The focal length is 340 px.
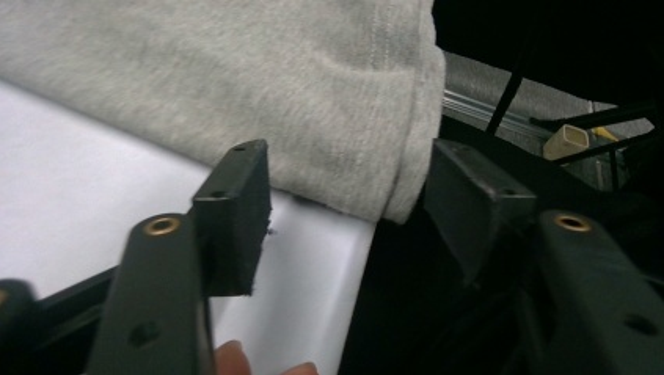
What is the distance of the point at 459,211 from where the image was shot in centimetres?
9.4

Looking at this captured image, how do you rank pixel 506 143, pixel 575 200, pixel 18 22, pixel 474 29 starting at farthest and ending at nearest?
1. pixel 474 29
2. pixel 506 143
3. pixel 575 200
4. pixel 18 22

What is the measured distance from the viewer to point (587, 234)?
71 millimetres

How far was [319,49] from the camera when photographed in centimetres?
16.7

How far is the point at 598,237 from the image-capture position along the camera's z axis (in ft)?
0.228

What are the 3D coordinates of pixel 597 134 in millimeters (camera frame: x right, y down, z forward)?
(918, -184, 1171)

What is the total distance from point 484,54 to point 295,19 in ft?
3.832

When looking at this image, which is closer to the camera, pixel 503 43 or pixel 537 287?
pixel 537 287

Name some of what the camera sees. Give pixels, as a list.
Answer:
- grey shorts (258, 77)

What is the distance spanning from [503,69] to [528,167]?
3.541 ft

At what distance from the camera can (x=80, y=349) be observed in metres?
0.064

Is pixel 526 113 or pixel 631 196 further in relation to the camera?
pixel 526 113

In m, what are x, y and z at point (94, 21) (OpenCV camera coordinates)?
(-0.106, -0.075, 0.152)

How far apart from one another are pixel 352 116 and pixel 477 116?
1.149 m

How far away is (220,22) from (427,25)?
4.19 inches

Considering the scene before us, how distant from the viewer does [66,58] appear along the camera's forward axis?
142 mm

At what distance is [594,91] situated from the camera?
115.1cm

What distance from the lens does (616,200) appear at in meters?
0.263
